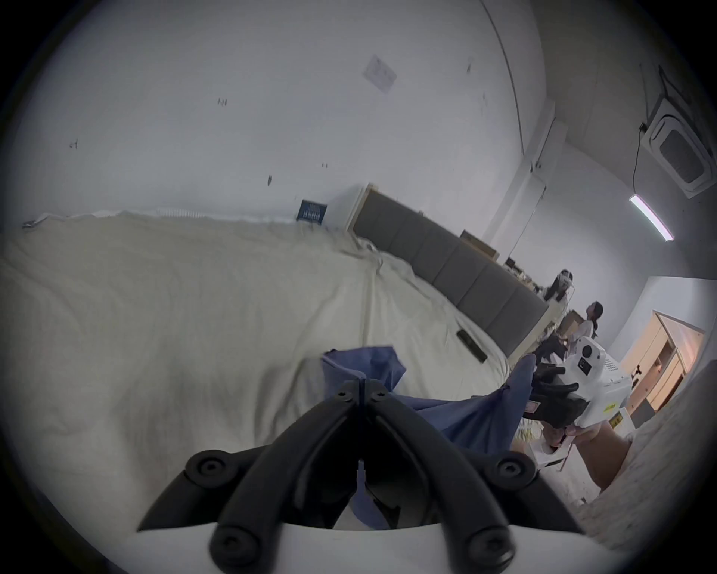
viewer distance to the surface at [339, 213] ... 127 cm.
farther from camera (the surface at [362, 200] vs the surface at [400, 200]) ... The surface at [400, 200].
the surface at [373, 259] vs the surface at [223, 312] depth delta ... 55 cm.
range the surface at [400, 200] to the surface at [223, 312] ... 154 cm.
